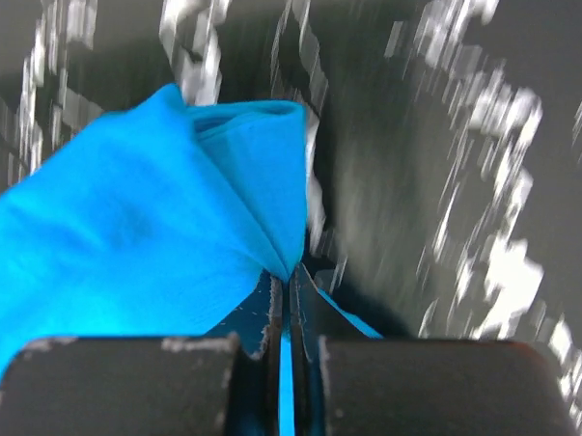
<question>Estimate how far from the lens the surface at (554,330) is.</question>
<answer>Around 19.4cm.</answer>
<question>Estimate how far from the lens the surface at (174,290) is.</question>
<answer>Around 16.1cm.</answer>
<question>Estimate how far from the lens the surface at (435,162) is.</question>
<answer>Around 16.9cm.</answer>
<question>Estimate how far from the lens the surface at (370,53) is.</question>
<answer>Around 15.6cm.</answer>
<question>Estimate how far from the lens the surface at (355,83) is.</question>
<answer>Around 15.9cm.</answer>
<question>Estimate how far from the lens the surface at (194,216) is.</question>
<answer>Around 14.9cm.</answer>
